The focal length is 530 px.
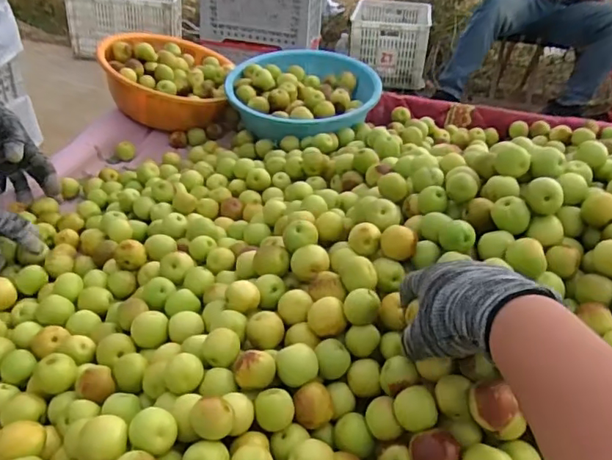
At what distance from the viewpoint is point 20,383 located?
479mm

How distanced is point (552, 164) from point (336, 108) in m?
0.441

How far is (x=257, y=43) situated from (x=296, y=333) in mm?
1798

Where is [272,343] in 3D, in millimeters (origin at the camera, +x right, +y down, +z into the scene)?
(-29, 99, 464)

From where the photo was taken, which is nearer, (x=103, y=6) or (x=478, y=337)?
(x=478, y=337)

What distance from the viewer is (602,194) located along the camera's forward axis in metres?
0.508

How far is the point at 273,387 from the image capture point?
1.414 feet

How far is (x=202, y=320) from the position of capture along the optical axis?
1.668 feet

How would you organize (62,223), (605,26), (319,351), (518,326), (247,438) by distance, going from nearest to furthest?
(518,326)
(247,438)
(319,351)
(62,223)
(605,26)

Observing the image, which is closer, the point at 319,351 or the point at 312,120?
the point at 319,351

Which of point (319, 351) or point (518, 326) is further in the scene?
point (319, 351)

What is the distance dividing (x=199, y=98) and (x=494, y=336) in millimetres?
778

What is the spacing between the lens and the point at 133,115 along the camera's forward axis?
0.935 m

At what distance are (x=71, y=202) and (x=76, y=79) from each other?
64.50 inches

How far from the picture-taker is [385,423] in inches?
16.28

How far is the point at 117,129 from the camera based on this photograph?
939 millimetres

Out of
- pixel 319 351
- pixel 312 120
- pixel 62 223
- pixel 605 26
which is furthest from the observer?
pixel 605 26

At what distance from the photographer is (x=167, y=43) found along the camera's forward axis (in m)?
1.062

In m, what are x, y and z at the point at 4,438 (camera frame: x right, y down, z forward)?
(-0.221, 0.153, 0.389)

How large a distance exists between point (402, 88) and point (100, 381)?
2.325 meters

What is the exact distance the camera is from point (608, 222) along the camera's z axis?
50.8cm

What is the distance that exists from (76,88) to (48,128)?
60.6cm

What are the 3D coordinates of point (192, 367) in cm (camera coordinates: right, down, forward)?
(-9.0, 11.0, 42.2)
